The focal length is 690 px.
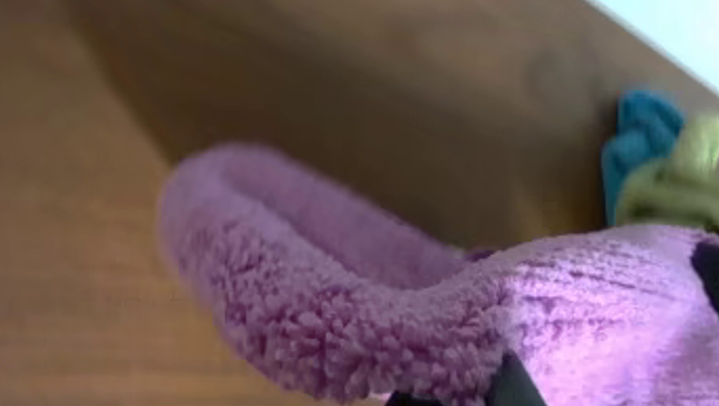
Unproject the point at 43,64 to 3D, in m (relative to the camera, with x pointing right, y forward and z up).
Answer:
(-0.108, 0.247, 0.048)

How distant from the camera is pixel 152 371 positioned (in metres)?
0.267

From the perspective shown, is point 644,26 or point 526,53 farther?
point 644,26

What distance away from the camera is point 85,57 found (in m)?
0.257

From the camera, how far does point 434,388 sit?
0.079 metres

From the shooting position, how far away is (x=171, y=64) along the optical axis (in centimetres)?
28.0

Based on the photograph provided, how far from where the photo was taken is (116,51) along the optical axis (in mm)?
265

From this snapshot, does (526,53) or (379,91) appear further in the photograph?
(526,53)

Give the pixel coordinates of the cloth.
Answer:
(404,312)

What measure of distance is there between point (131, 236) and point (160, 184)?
2.2cm

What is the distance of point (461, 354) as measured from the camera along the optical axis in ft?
0.273

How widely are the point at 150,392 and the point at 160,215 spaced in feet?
0.208

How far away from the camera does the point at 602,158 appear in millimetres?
526

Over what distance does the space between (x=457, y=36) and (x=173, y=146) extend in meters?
0.204

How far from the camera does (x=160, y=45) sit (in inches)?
10.90

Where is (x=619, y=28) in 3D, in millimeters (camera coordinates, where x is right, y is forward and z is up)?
(235, 584, 158)

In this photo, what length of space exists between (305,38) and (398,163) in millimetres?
83

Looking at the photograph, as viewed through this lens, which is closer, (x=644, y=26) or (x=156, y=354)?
(x=156, y=354)
